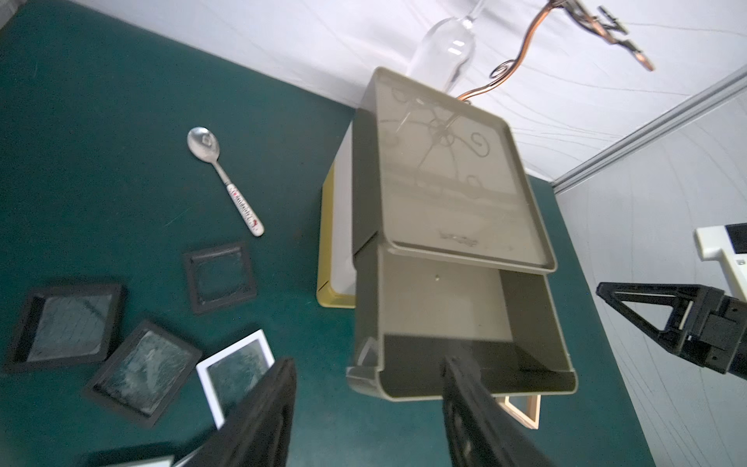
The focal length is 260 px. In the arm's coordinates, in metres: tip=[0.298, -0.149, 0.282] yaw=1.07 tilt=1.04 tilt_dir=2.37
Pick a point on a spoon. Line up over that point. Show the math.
Spoon: pixel (200, 140)
Where the gripper would land: (279, 381)
Error right in the picture ≈ -0.155 m
Error up in the picture ≈ 0.282 m
Picture right, in the arm's axes = (cos(yaw), sin(yaw)) = (cos(1.07), sin(1.07)) = (0.480, 0.877)
Picture up, in the arm's axes = (-sin(yaw), cos(yaw)) = (-0.877, 0.480)
Move = error right × picture right + error up × picture up = -0.155 × (0.480, 0.877) + 0.282 × (-0.877, 0.480) = (-0.322, -0.001) m
New position = tip + move = (0.298, -0.149) + (-0.322, -0.001) = (-0.024, -0.150) m
Length of the move = √((-0.322)² + (-0.001)²) = 0.322 m
Lined up before moving (within 0.02 m)? 0.322 ≥ 0.02, so no
